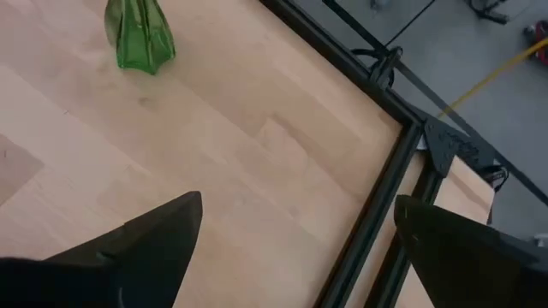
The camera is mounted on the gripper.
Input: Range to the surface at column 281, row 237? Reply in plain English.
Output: The z-distance from the camera to the surface at column 281, row 237 is 297 mm.
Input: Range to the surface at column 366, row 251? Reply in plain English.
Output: The z-distance from the camera to the surface at column 366, row 251 is 309 mm.
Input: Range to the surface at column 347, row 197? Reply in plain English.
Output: The z-distance from the camera to the surface at column 347, row 197 is 337 mm.
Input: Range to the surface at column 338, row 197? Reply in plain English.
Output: The z-distance from the camera to the surface at column 338, row 197 is 333 mm.
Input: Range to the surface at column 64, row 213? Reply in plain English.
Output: The z-distance from the camera to the surface at column 64, row 213 is 238 mm.
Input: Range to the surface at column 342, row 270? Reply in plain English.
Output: The z-distance from the camera to the surface at column 342, row 270 is 296 mm.
